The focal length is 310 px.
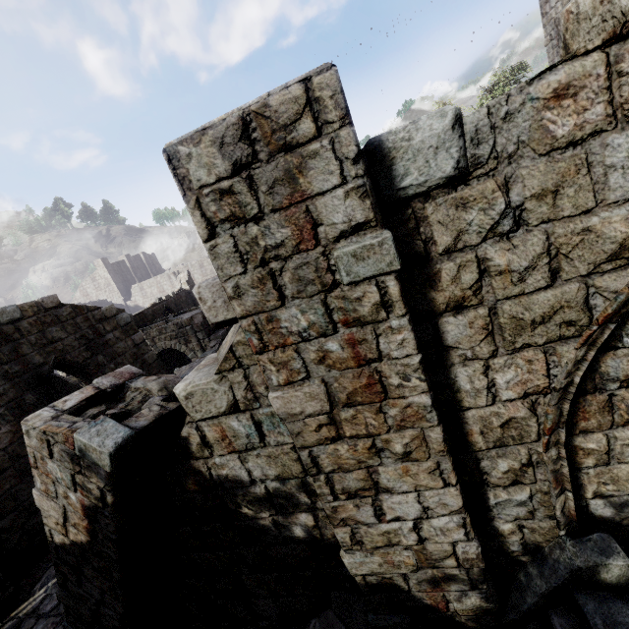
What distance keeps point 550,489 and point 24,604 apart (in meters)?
10.0

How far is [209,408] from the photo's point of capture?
3301mm

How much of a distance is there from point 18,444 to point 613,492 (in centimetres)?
1201

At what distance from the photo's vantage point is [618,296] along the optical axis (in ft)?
7.63

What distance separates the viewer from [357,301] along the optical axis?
233 centimetres

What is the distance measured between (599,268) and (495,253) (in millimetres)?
727

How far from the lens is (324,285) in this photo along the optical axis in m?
2.33

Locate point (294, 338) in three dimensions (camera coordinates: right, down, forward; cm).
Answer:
(-16, 19, 252)

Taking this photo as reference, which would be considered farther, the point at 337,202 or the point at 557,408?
the point at 557,408

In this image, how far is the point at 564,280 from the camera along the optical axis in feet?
7.78

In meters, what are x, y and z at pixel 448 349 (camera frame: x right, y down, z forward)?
(1.15, 0.30, 2.70)

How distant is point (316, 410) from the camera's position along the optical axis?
2.69 meters

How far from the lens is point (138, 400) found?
4.02 metres

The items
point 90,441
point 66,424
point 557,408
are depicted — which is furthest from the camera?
point 66,424

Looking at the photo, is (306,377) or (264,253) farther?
(306,377)

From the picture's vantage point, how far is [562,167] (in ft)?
7.02

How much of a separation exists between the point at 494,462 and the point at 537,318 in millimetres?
1460

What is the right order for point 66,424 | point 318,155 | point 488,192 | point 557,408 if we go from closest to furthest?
1. point 318,155
2. point 488,192
3. point 557,408
4. point 66,424

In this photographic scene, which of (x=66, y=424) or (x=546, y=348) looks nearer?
(x=546, y=348)

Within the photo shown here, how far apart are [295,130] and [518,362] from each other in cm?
250

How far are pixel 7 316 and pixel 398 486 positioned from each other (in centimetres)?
1112

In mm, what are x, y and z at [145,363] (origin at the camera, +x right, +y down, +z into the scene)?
(-6883, 1987, 12844)

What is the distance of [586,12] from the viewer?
215 cm
